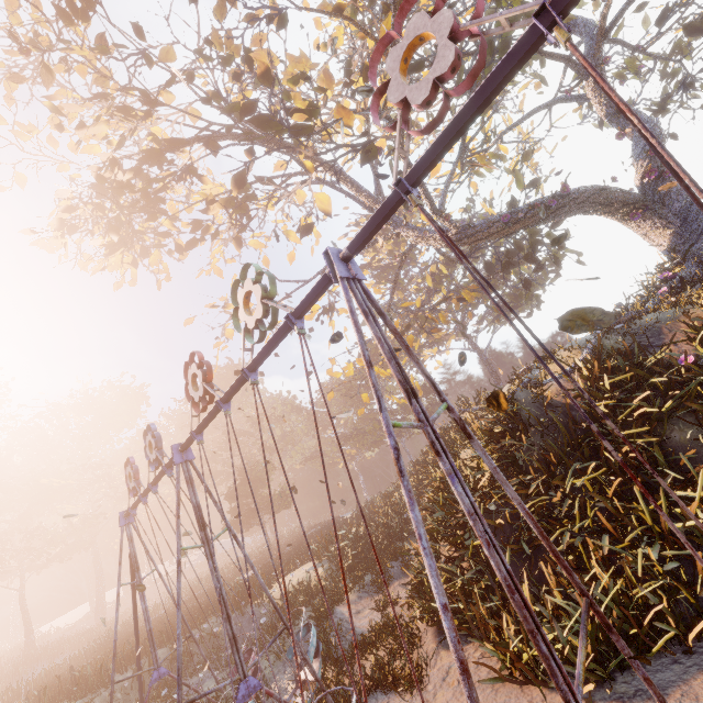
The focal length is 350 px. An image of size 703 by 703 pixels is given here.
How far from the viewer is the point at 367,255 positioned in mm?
43250

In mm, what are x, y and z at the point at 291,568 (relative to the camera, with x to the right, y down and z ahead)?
(-3422, 12402, 20094)

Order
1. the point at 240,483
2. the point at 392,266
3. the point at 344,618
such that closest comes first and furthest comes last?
the point at 344,618 < the point at 240,483 < the point at 392,266

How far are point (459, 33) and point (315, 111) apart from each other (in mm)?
10443

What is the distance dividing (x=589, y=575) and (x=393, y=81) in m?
8.24

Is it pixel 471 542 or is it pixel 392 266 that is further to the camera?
pixel 392 266

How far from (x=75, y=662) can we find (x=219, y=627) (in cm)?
2323

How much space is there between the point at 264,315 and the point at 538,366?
39.6 ft

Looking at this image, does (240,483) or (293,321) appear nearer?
(293,321)

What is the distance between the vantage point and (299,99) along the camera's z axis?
10.3 metres

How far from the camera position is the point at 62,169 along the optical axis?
54.1 ft

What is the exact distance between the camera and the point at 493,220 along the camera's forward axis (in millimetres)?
13625

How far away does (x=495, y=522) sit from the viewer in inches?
335

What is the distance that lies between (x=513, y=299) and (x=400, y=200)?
1464 inches

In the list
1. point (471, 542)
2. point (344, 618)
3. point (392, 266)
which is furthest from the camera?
point (392, 266)

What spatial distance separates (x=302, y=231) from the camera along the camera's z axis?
14938mm

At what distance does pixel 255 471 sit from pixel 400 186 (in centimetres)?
3566

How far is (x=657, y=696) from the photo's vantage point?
3201 mm

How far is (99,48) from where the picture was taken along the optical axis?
11.2 metres

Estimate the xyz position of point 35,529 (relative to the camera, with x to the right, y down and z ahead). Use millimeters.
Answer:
(-36583, 20677, 40719)

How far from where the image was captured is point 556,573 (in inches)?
307

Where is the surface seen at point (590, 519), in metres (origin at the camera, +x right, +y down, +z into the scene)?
(4.48, 3.14, 6.59)
